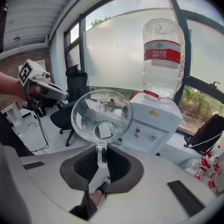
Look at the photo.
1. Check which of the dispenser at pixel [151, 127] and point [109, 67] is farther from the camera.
point [109, 67]
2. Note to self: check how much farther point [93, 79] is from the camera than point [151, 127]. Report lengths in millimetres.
931
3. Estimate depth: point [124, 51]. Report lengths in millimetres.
778
